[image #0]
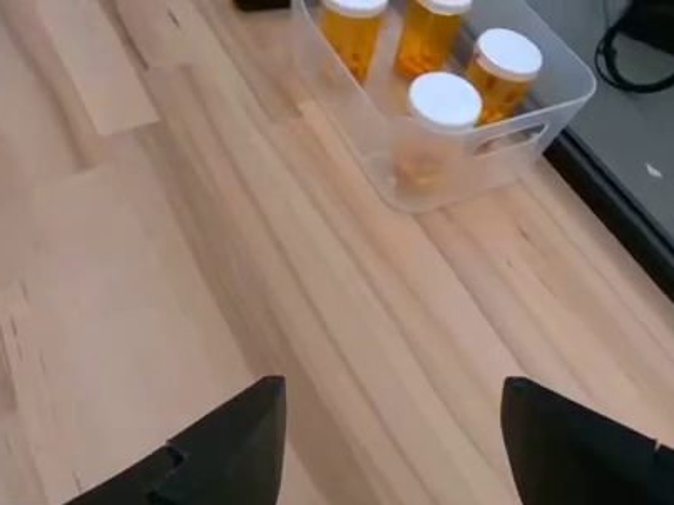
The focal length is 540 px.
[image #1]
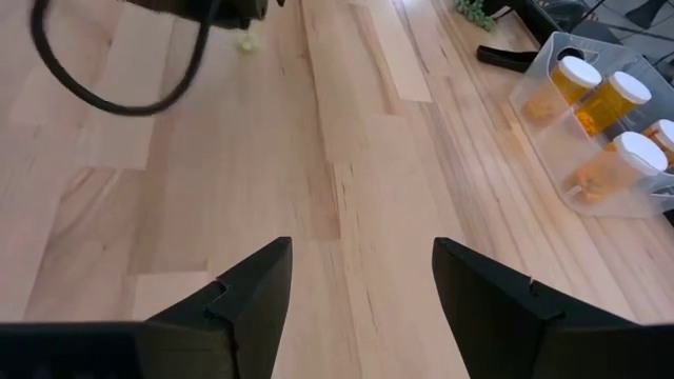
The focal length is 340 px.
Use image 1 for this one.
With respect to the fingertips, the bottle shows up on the right side of the frame.
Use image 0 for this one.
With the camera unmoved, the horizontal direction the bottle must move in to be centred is left.
